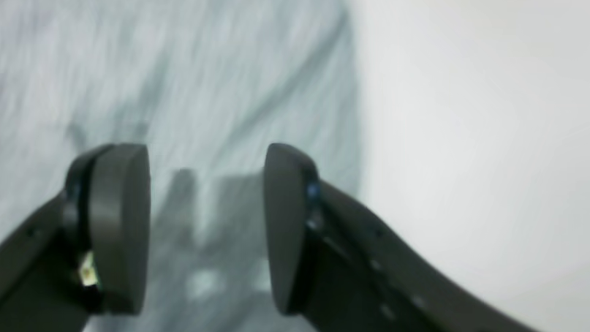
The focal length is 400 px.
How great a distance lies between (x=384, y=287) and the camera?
68 millimetres

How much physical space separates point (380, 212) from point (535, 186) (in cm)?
7.8

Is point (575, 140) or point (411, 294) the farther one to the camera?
point (575, 140)

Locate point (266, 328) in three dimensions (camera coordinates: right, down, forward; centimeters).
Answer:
(-1.6, 9.2, 22.1)

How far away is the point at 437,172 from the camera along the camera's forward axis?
222mm

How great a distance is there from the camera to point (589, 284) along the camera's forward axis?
0.239 meters

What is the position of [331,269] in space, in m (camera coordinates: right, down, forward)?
(0.007, 0.021, 0.083)

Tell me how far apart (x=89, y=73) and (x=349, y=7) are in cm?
13.3

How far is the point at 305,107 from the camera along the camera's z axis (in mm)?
210

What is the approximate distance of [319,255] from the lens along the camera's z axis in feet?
0.284

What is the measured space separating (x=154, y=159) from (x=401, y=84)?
5.12 inches

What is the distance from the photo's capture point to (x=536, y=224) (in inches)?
9.10

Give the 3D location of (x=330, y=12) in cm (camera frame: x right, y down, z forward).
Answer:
(1.6, -7.4, 20.6)

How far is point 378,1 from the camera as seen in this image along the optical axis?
208 mm

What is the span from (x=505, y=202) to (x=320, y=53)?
12.3cm

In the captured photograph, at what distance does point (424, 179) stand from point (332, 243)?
0.152m

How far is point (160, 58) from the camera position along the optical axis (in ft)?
0.651

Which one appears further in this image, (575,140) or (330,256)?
(575,140)

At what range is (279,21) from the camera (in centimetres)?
20.3

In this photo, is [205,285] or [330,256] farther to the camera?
[205,285]

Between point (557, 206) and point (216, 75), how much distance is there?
0.618 ft
